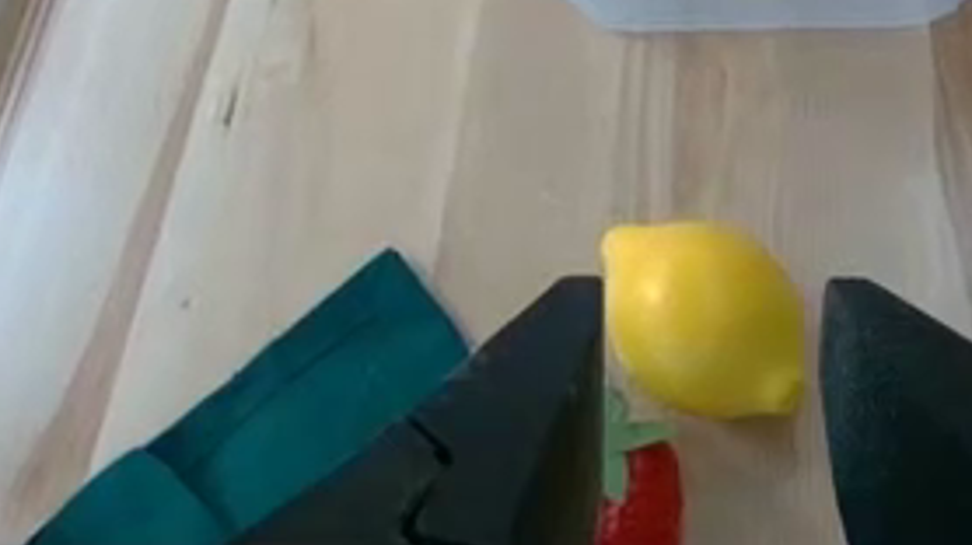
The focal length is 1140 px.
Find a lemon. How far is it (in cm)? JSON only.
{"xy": [704, 302], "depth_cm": 26.1}
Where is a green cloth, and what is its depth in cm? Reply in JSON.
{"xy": [368, 354], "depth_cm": 30.2}
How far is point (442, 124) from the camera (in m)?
0.335
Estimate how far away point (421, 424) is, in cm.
7.4
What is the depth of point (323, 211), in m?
0.329
